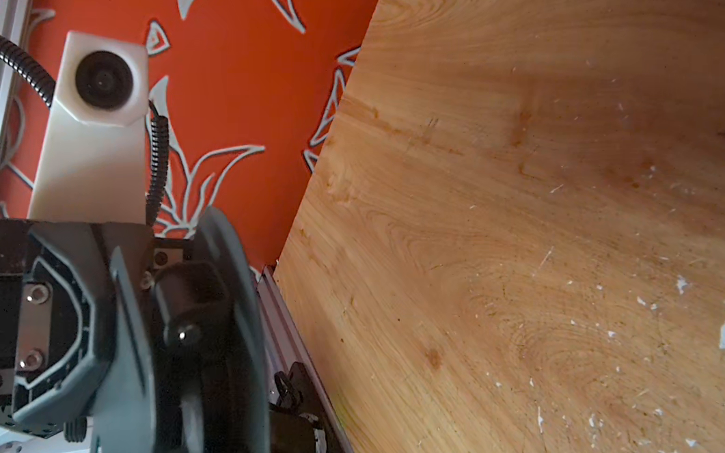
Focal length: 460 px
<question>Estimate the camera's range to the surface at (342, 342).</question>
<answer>~47.9 cm</answer>
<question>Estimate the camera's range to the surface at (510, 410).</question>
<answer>~30.6 cm</answer>
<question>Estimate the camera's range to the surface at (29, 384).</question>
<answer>~13.1 cm</answer>
